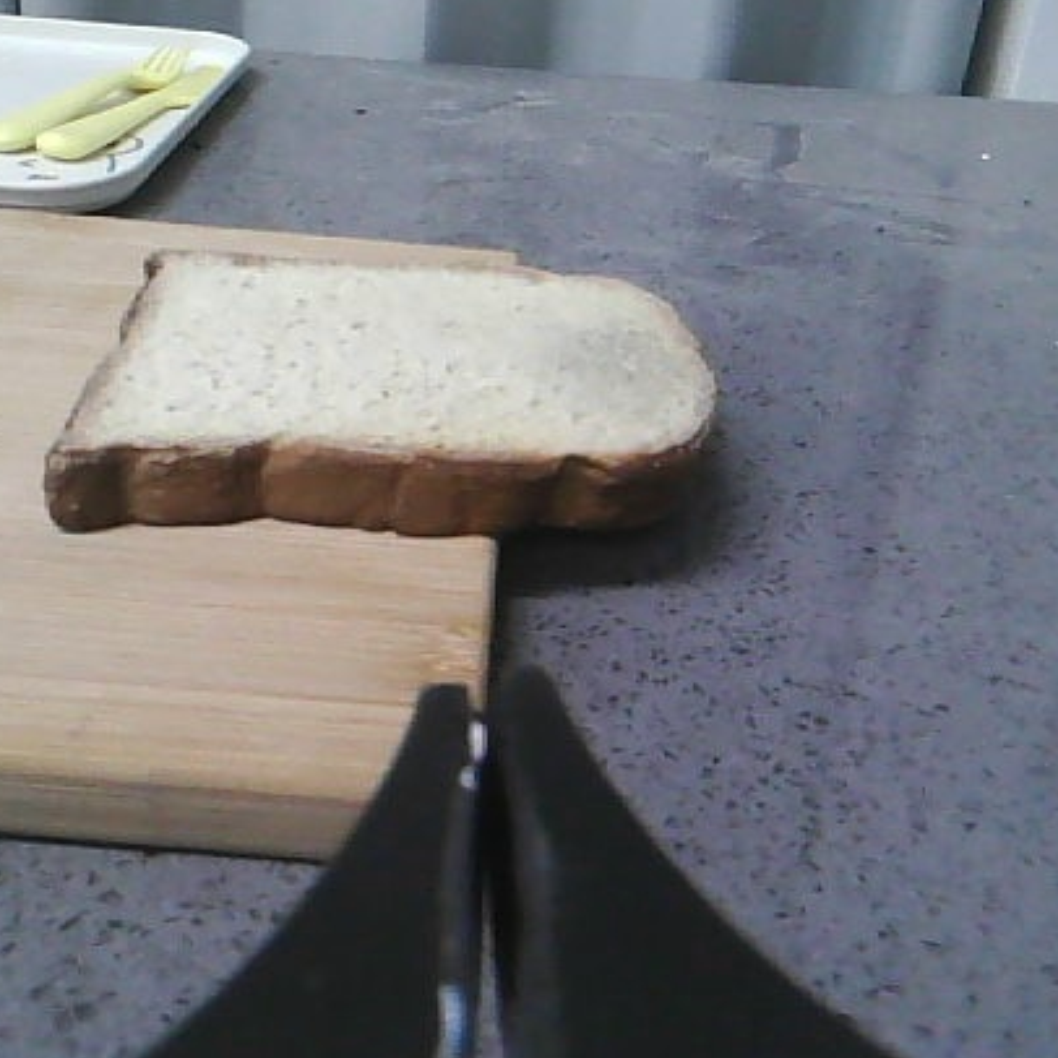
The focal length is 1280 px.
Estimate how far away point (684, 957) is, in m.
0.071
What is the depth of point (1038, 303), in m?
0.438
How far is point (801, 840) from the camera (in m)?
0.211
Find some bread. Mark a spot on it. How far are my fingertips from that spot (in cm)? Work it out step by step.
Where the fingertips would meet: pixel (506, 775), depth ≈ 11.7 cm
Bread: pixel (410, 400), depth ≈ 27.3 cm
Forward = object depth − fingertip depth = 27.3 − 11.7 = 15.6 cm
Right of the fingertips ≈ -1.7 cm
Down from the fingertips ≈ -3.7 cm
Straight-line distance = √(forward² + right² + down²) = √(15.6² + (-1.7)² + (-3.7)²) = 16.1 cm
